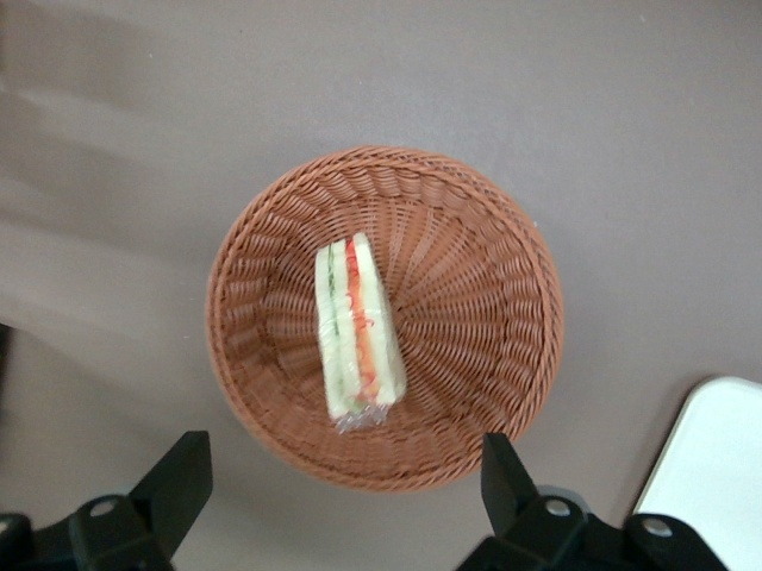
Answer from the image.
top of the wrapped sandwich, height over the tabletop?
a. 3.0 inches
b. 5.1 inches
b

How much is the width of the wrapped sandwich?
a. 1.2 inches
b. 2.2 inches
b

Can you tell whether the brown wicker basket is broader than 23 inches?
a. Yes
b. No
b

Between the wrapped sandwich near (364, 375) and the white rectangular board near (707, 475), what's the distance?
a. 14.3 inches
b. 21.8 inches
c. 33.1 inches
a

